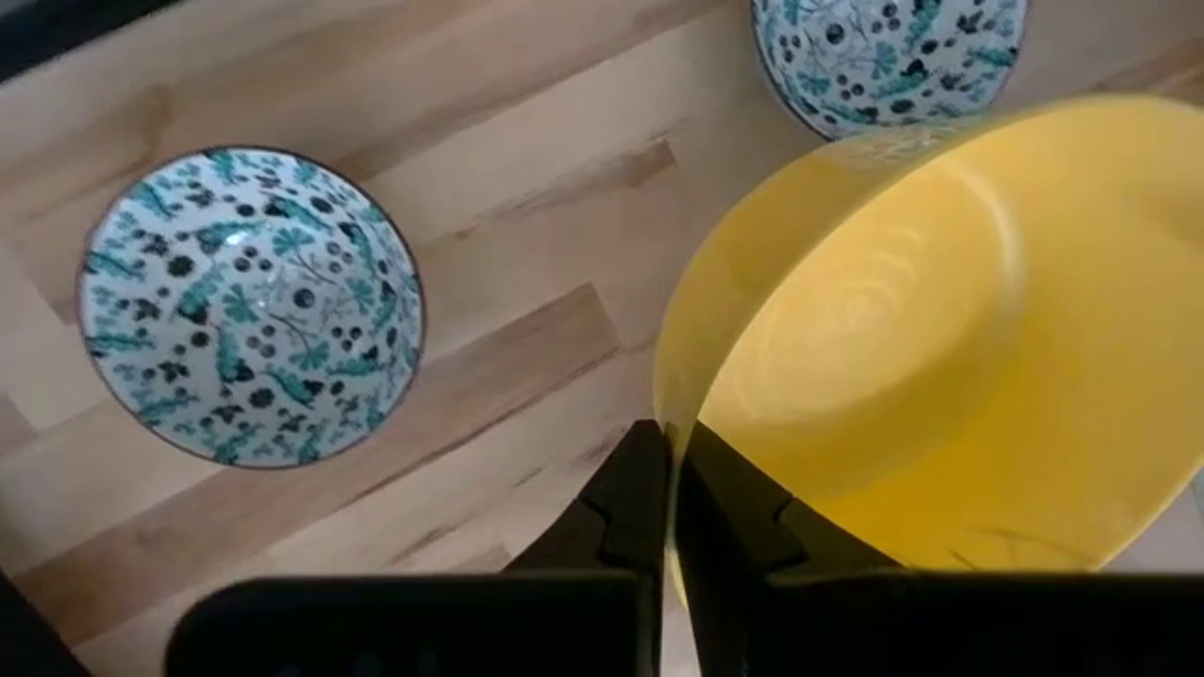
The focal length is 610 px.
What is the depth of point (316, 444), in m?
0.246
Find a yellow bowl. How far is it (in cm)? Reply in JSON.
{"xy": [934, 335], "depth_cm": 15.0}
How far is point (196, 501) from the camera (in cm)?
29.2
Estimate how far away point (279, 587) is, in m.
0.035
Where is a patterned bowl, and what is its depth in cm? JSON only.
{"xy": [253, 322], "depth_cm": 26.9}
